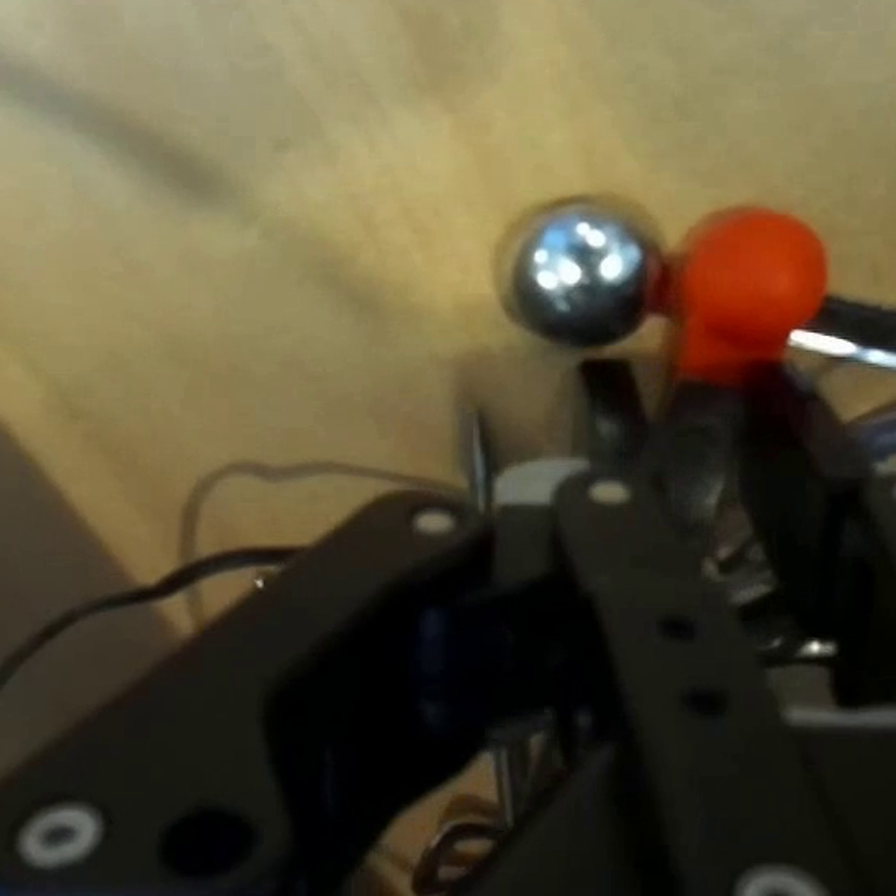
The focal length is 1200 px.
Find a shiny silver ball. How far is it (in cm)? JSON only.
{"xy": [582, 274], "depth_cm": 16.2}
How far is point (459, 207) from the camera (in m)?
0.16
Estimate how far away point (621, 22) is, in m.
0.15
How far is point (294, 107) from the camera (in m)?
0.16
